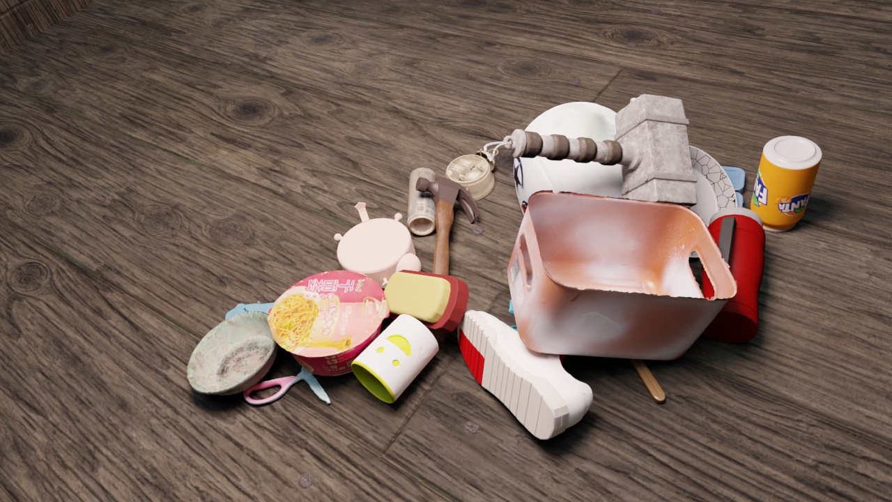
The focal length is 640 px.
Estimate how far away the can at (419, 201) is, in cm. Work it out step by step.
Edges: (422, 167), (420, 236)
Actual size across the line of sight ~ 12.8 cm
Size in the image = sqrt((422 - 420)**2 + (236 - 167)**2) = 69 px
Depth = focal length * actual size / size in the image = 640 * 12.8 / 69 = 118.7 cm
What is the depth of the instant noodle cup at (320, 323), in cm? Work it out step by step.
Edges: (367, 276), (301, 365)
Actual size across the line of sight ~ 17.2 cm
Size in the image = sqrt((367 - 301)**2 + (365 - 276)**2) = 111 px
Depth = focal length * actual size / size in the image = 640 * 17.2 / 111 = 99.2 cm
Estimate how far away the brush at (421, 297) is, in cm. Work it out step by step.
Edges: (384, 296), (468, 296)
Actual size across the line of sight ~ 12.9 cm
Size in the image = 468 - 384 = 84 px
Depth = focal length * actual size / size in the image = 640 * 12.9 / 84 = 98.3 cm
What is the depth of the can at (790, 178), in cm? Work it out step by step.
Edges: (797, 136), (769, 230)
Actual size across the line of sight ~ 15.3 cm
Size in the image = sqrt((797 - 769)**2 + (230 - 136)**2) = 98 px
Depth = focal length * actual size / size in the image = 640 * 15.3 / 98 = 99.9 cm
